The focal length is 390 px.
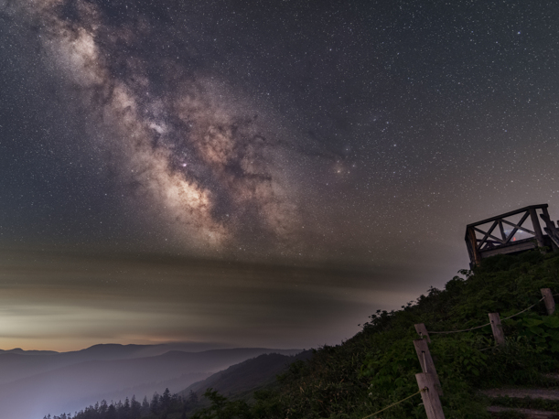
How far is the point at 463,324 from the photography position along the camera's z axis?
1036cm

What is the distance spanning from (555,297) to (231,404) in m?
8.19

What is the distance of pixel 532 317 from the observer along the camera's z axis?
9.66 meters

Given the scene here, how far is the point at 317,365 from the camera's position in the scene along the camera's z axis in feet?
49.7

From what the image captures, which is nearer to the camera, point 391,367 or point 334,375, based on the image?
point 391,367

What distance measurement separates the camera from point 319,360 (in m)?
15.9

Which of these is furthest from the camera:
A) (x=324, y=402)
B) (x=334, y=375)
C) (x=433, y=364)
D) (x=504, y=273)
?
(x=504, y=273)

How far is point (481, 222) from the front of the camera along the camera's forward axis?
2011 cm

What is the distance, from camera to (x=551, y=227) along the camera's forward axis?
696 inches

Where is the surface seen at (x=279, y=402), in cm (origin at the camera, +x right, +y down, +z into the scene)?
(-14, 473, 995)

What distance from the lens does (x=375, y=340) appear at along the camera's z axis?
39.6 ft

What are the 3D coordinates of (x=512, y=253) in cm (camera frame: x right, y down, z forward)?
(958, 183, 1895)

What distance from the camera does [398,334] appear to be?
11.5m

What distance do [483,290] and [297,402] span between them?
21.0ft

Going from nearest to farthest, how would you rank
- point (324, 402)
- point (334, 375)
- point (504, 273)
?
1. point (324, 402)
2. point (334, 375)
3. point (504, 273)

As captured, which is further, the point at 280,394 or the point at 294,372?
the point at 294,372

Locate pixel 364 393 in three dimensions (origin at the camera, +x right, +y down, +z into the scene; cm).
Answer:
(160, 375, 863)

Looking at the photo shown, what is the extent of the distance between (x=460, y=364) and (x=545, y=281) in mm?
4334

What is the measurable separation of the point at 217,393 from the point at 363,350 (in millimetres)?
4796

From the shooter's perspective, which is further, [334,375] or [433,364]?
[334,375]

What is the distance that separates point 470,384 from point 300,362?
887 cm

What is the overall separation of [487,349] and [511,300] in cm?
272

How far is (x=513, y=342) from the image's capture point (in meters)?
8.90
